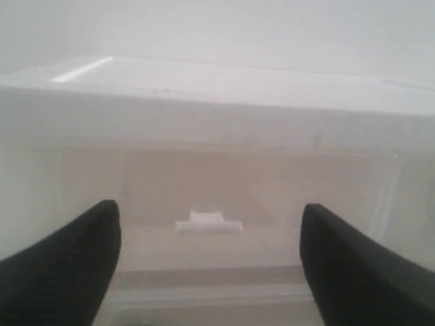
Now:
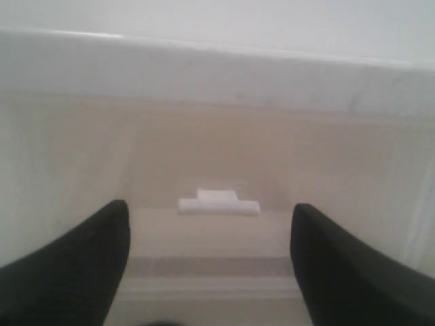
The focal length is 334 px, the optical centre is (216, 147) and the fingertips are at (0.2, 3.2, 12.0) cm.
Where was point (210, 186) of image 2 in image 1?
[201, 210]
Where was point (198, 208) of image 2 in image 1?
[192, 228]
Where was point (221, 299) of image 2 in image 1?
[211, 306]
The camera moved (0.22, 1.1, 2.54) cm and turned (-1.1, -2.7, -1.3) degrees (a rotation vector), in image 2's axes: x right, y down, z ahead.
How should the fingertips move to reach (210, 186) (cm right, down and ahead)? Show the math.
Same point in image 1: (201, 210)
Lens distortion: small
Corrected for the turn = (201, 210) rotated by (1.1, 2.7, 1.3) degrees = (215, 203)
Shift in y = 203 - 186 = 17 px
Pixels from centre = 203 - 147 = 56 px
Depth = (focal length · move down - pixels from centre · move ahead) / shift = (334 · 1.1 - 56 · 2.54) / 17 = (367.4 - 142.24) / 17 = 225.16 / 17 = 13.2 cm
Right of the camera = (x - centre x) · depth / focal length = (210 - 216) · 13.2 / 334 = -0.2 cm
Down from the camera = (y - centre y) · depth / focal length = (186 - 147) · 13.2 / 334 = 1.5 cm
From the fingertips = (right, down, depth) - fingertips = (-0.2, 1.5, 13.2) - (0.2, 3.2, 12.0) = (-0.4, -1.7, 1.2) cm
Is that point where the fingertips would close? no
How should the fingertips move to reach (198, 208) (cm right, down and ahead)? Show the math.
Same point in image 1: (192, 228)
Lens distortion: small
Corrected for the turn = (192, 228) rotated by (1.1, 2.7, 1.3) degrees = (206, 221)
Shift in y = 221 - 208 = 13 px
Pixels from centre = 221 - 147 = 74 px
Depth = (focal length · move down - pixels from centre · move ahead) / shift = (334 · 1.1 - 74 · 2.54) / 13 = (367.4 - 187.96) / 13 = 179.44 / 13 = 13.8 cm
Right of the camera = (x - centre x) · depth / focal length = (198 - 216) · 13.8 / 334 = -0.7 cm
Down from the camera = (y - centre y) · depth / focal length = (208 - 147) · 13.8 / 334 = 2.5 cm
From the fingertips = (right, down, depth) - fingertips = (-0.7, 2.5, 13.8) - (0.2, 3.2, 12.0) = (-0.9, -0.7, 1.8) cm
Is that point where the fingertips would close? no
